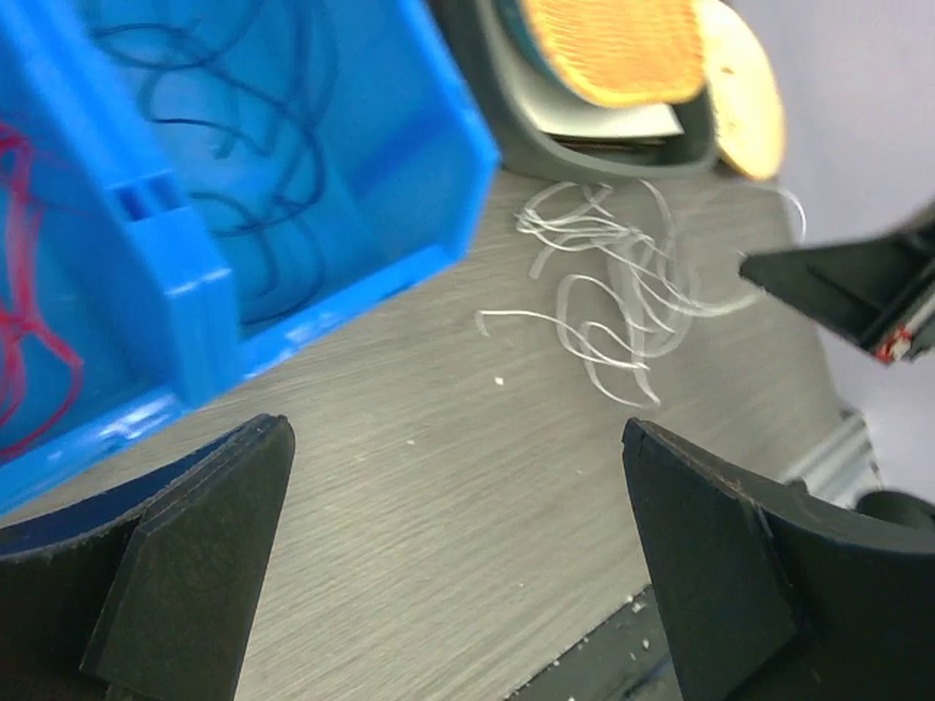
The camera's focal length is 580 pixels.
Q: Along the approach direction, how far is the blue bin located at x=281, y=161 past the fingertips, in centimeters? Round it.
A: Estimated 21 cm.
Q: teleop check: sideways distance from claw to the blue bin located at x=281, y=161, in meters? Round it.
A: My estimate is 0.10 m left.
